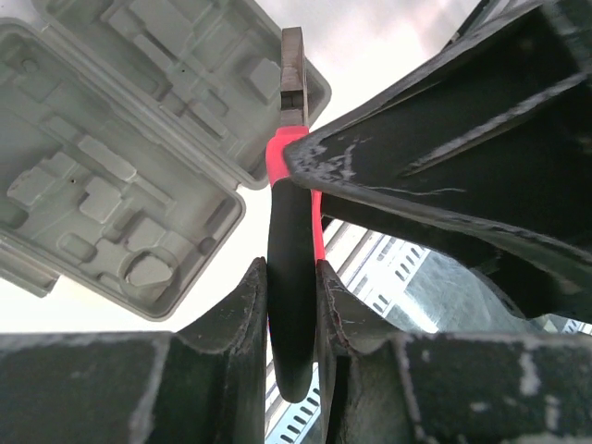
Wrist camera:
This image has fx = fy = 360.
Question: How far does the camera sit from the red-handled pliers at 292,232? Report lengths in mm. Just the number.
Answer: 132

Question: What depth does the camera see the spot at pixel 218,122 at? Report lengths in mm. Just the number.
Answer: 290

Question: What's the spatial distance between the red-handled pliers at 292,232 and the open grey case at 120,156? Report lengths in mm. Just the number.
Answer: 191

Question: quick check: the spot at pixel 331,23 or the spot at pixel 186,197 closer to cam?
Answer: spot at pixel 186,197

